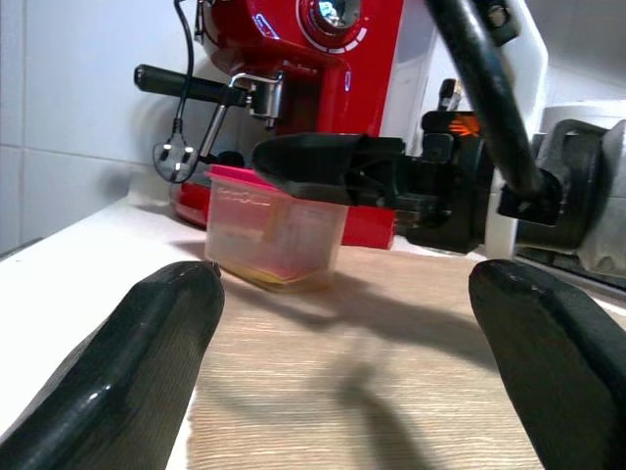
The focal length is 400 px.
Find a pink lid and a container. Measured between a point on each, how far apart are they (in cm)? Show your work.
Pink lid: at (238, 175), depth ~ 26.3 cm
Container: at (275, 239), depth ~ 24.8 cm
Offset across the image ~ 5.0 cm
Depth offset = 26.3 - 24.8 = 1.5 cm
Total distance = sqrt(offset across the image**2 + depth offset**2) = sqrt(5.0**2 + 1.5**2) = 5.2 cm
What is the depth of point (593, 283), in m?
0.44
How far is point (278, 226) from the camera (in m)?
0.24
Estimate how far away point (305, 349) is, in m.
0.17
